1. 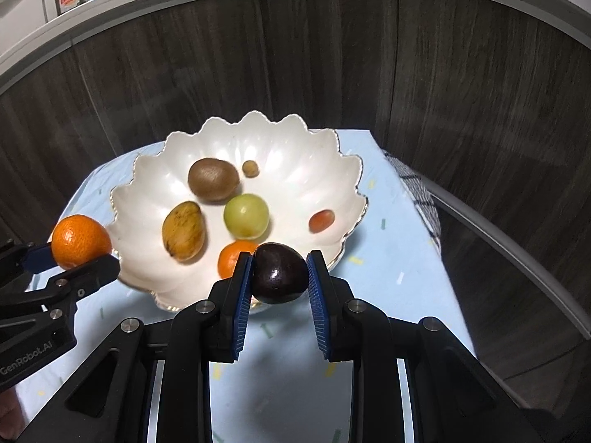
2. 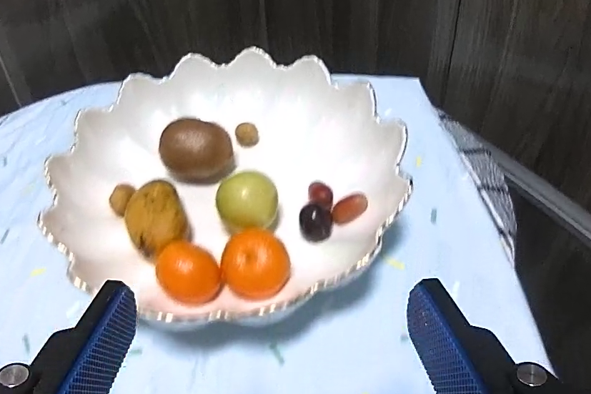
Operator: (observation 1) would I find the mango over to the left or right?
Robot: left
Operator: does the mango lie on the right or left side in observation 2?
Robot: left
